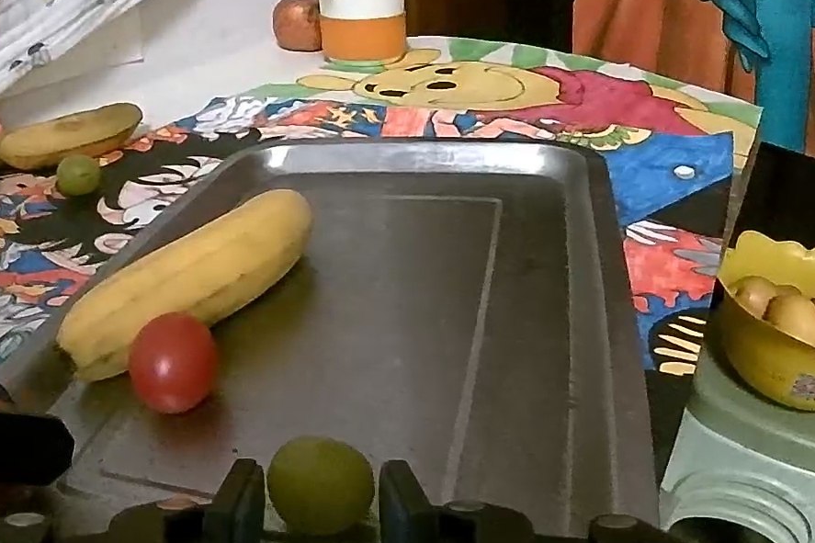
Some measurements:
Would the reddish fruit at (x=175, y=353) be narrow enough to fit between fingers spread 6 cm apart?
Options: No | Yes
Yes
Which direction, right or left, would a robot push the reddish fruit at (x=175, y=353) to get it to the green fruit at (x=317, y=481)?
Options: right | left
right
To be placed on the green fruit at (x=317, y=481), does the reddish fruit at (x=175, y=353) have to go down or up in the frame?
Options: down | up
down
